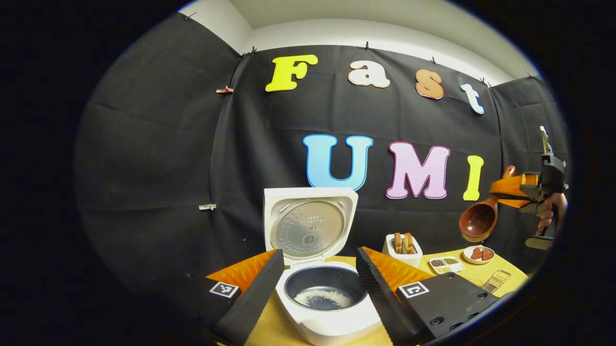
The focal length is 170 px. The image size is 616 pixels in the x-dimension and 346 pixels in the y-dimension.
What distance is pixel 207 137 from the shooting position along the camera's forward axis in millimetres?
755

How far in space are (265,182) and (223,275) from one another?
29.45 inches

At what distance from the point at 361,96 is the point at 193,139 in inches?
34.45

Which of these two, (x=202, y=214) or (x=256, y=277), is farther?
(x=202, y=214)

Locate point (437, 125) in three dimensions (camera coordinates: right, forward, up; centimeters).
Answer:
(67.8, 65.5, 29.0)

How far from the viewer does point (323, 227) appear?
1.347 ft

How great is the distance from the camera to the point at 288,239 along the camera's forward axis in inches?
14.95

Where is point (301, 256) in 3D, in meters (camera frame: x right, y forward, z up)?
(-0.020, 0.411, -0.263)

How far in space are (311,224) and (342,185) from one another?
1.323ft

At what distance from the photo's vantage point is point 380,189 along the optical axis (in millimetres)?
723

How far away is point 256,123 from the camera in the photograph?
82.2cm

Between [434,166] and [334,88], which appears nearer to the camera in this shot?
[434,166]

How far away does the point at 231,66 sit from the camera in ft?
2.595

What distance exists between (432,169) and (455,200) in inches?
10.54

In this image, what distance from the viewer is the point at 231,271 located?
9.3 centimetres

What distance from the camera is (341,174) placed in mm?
758

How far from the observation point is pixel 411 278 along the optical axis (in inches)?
2.69

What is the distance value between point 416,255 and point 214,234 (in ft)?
3.186

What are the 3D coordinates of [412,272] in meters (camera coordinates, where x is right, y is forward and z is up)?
(0.069, 0.076, -0.076)

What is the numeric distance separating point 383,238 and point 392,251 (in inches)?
11.13
